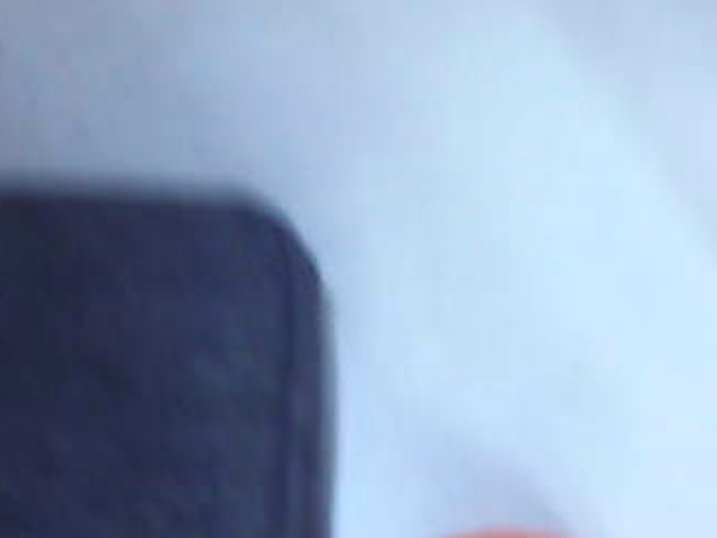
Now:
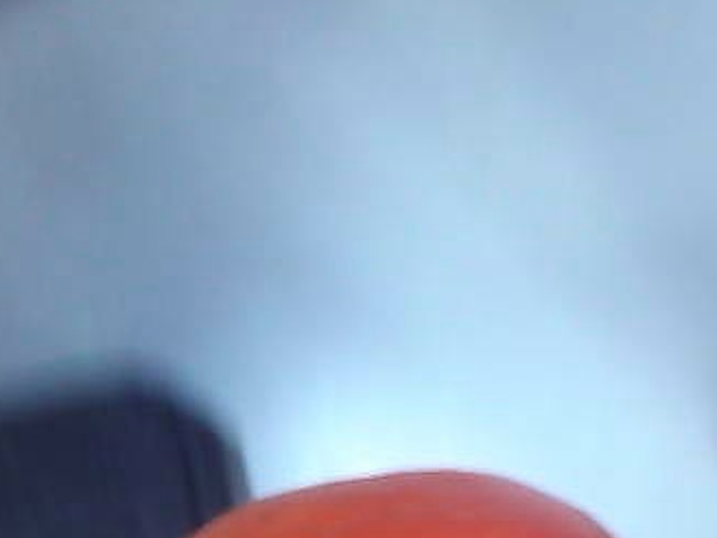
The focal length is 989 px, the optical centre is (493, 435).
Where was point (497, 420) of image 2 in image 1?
[612, 348]
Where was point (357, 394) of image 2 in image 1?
[468, 285]
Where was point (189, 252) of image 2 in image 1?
[317, 96]
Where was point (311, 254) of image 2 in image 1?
[449, 132]
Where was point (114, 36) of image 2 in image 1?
out of view
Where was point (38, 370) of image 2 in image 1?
[118, 173]
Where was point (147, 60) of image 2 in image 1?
out of view
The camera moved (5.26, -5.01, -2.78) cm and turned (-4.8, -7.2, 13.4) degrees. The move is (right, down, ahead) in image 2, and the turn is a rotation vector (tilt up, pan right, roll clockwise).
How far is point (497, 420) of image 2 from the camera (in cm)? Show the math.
Same point in image 1: (612, 348)
Lens distortion: small
With the camera's turn undone = (612, 348) rotated by (4.8, 7.2, -13.4) degrees = (708, 220)
Disparity in x = 708 - 497 = 211 px
Pixels from centre = 708 - 493 = 215 px
Depth = (focal length · move right - pixels from centre · move ahead) / disparity = (989 · 5.26 - 215 · (-2.78)) / 211 = (5202.14 - (-597.7)) / 211 = 5799.84 / 211 = 27.5 cm
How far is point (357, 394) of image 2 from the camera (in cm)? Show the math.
Same point in image 1: (468, 285)
Lens distortion: small
With the camera's turn undone = (468, 285) rotated by (4.8, 7.2, -13.4) degrees = (548, 195)
Disparity in y = 195 - 394 = -199 px
Pixels from centre = 195 - 435 = -240 px
Depth = (focal length · move down - pixels from centre · move ahead) / disparity = (989 · (-5.01) - (-240) · (-2.78)) / (-199) = (-4954.89 - 667.2) / (-199) = -5622.09 / (-199) = 28.3 cm
